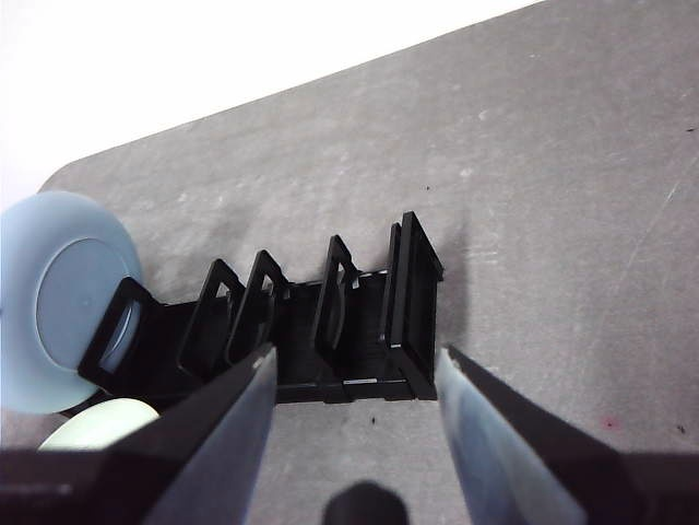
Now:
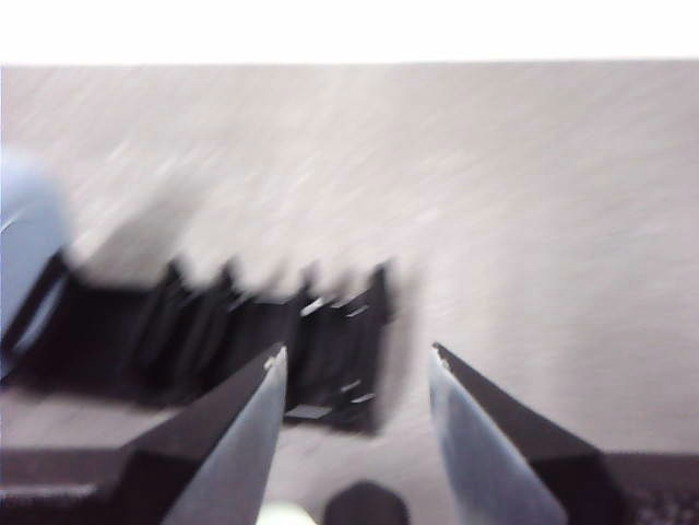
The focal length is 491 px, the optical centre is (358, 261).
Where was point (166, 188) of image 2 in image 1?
[223, 215]
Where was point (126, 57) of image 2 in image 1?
[185, 120]
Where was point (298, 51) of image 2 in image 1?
[326, 66]
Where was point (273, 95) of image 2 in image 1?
[307, 110]
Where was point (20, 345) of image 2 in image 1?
[100, 367]
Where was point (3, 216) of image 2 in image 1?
[60, 246]
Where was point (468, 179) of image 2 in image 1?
[504, 125]
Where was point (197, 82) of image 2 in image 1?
[242, 121]
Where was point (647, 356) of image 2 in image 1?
out of view
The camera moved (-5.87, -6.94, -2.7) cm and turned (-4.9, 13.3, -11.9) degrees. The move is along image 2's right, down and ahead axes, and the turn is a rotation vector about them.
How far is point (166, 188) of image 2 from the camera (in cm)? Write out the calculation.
Match in image 1: (223, 215)
Lens distortion: small
Without the rotation = (223, 215) rotated by (4.9, -13.3, 11.9) degrees = (106, 123)
Disparity in y = 123 − 188 = -65 px
Pixels from centre = 123 − 261 = -138 px
Depth = (focal length × move down − pixels from centre × move ahead) ÷ disparity = (491 × (-6.94) − (-138) × (-2.7)) ÷ (-65) = (-3407.54 − 372.6) ÷ (-65) = -3780.14 ÷ (-65) = 58.2 cm
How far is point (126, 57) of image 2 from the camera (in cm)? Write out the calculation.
Match in image 1: (185, 120)
Lens distortion: small
Without the rotation = (185, 120) rotated by (4.9, -13.3, 11.9) degrees = (79, 3)
Disparity in y = 3 − 57 = -54 px
Pixels from centre = 3 − 261 = -258 px
Depth = (focal length × move down − pixels from centre × move ahead) ÷ disparity = (491 × (-6.94) − (-258) × (-2.7)) ÷ (-54) = (-3407.54 − 696.6) ÷ (-54) = -4104.14 ÷ (-54) = 76.0 cm
